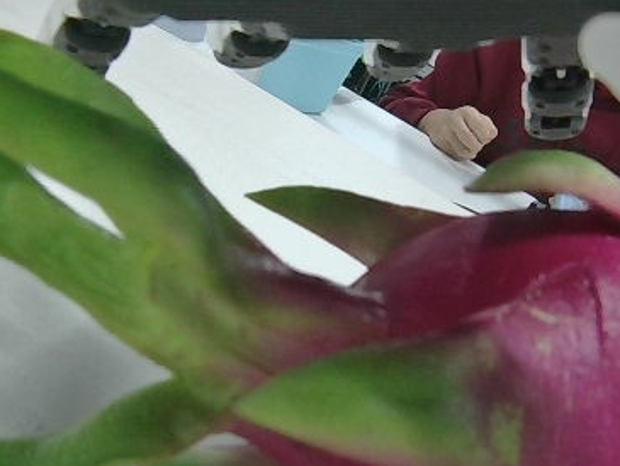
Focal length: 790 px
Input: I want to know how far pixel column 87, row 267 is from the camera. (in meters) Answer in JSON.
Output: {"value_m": 0.136}
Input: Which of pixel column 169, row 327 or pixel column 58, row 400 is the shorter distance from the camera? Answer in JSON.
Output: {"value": "pixel column 169, row 327"}
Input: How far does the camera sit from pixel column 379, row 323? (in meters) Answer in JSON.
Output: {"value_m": 0.137}
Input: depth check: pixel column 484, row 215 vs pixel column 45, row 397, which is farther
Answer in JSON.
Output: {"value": "pixel column 45, row 397"}
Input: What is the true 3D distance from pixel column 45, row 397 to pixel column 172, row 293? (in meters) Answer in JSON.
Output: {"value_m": 0.081}
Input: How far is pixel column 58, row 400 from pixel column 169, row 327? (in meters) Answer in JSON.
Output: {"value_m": 0.077}
